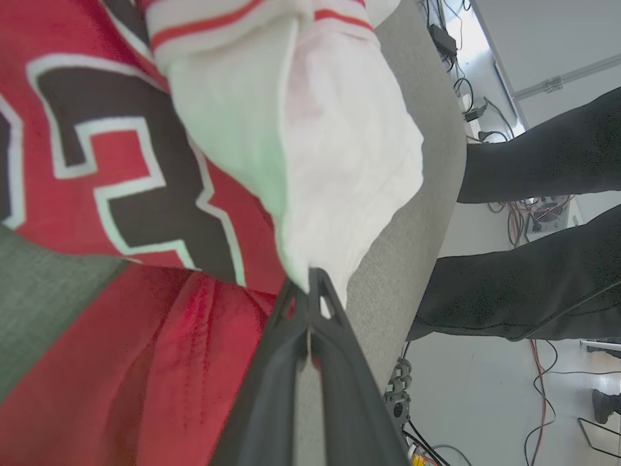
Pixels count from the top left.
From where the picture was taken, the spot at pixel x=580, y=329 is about 43.4 centimetres away.
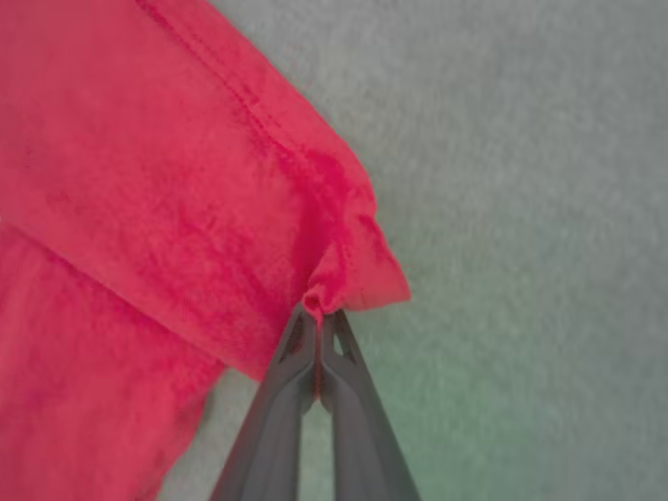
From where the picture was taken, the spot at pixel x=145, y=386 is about 11.1 centimetres away.
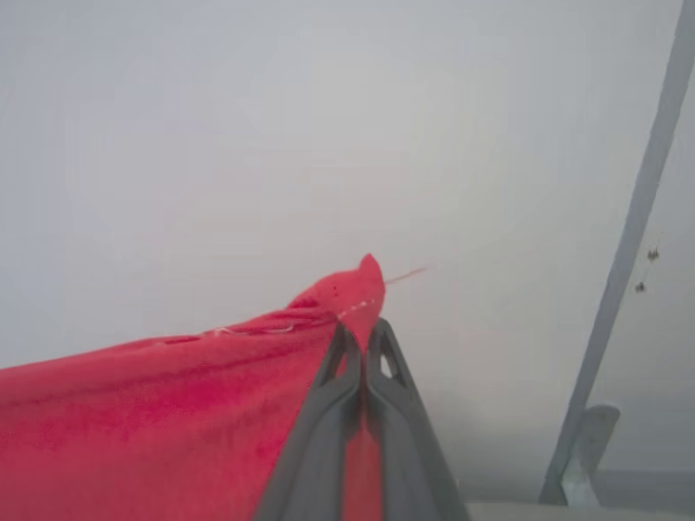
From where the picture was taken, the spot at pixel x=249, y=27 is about 27.4 centimetres away.
